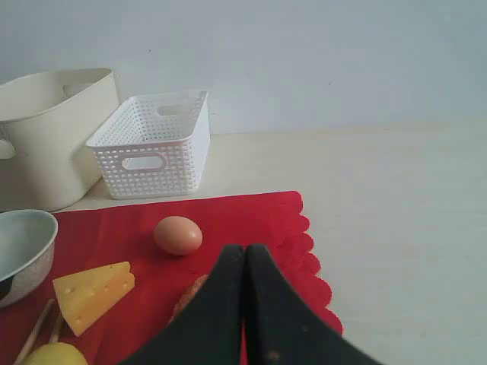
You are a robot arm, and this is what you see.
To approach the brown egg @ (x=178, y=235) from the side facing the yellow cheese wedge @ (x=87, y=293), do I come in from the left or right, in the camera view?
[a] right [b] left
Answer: b
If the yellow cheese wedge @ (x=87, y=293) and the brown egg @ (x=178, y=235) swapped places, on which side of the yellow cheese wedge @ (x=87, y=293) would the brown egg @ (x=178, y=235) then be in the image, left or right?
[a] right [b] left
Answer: b
